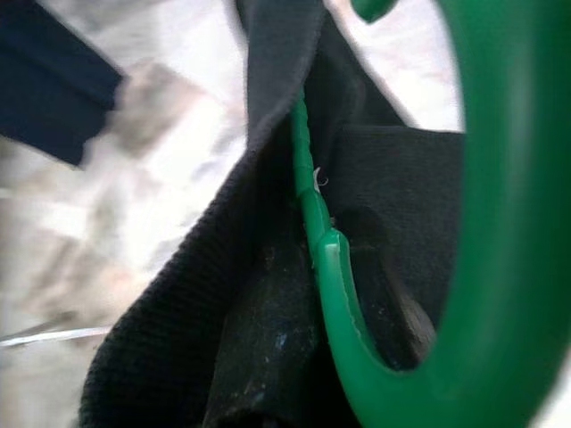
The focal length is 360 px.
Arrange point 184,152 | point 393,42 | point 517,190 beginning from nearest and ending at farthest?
point 517,190, point 393,42, point 184,152

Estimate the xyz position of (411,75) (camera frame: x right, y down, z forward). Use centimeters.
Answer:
(29.2, -32.7, 82.5)

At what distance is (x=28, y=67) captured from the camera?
2.856 feet

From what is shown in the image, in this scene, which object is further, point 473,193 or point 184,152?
point 184,152

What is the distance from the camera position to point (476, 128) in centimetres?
5.5

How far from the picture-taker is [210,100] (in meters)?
1.01

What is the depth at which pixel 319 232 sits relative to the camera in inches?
2.76

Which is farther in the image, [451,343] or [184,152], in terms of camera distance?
[184,152]

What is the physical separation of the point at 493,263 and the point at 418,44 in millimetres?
920

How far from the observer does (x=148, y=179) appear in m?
1.07

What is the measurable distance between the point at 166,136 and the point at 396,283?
1.10m

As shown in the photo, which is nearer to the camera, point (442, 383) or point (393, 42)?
point (442, 383)

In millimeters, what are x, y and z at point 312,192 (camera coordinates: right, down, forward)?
(6, -6, 82)

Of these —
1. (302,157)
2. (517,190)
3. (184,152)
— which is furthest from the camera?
(184,152)

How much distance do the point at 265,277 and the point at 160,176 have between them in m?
1.07

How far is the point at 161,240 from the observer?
1.03m

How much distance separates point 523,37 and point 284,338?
0.05m

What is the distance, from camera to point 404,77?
0.83m

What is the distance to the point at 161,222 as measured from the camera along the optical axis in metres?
1.04

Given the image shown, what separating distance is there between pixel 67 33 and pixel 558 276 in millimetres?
1146

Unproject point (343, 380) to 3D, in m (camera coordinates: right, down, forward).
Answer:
(0.009, 0.027, 0.058)

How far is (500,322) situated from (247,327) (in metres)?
0.04

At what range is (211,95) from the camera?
3.321 ft
